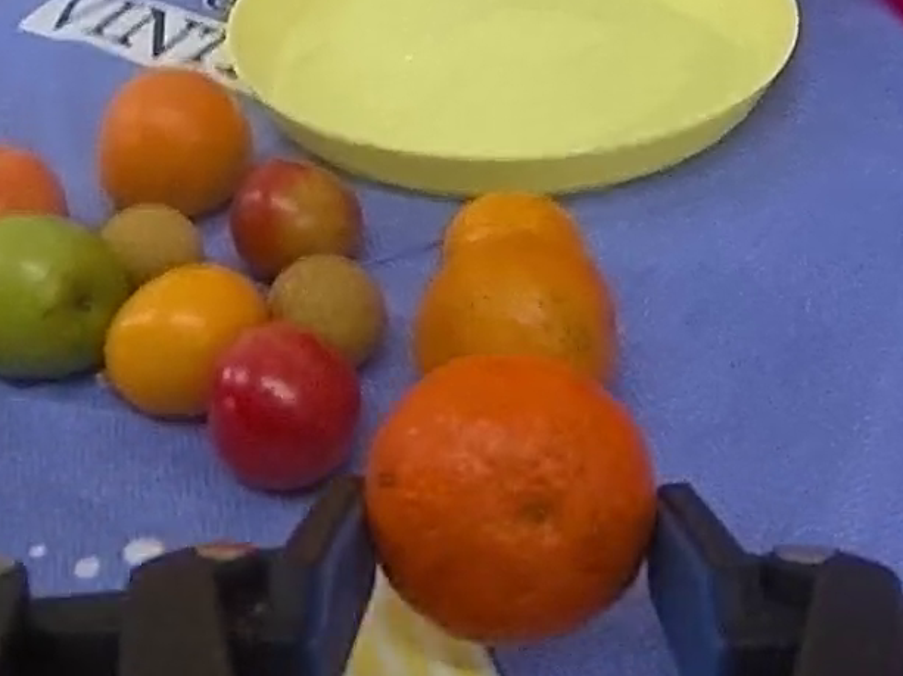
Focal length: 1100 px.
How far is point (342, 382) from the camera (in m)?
0.206
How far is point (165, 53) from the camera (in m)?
0.370
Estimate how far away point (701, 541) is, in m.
0.113
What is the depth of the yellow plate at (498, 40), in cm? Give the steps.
True span ≈ 17.9 cm
Opposite edges: (230, 52), (796, 35)
Span in the image = √((796 - 230)² + (52 - 35)²) = 566 px
Depth = focal length × true span / span in the image = 1100 × 17.9 / 566 = 34.8 cm
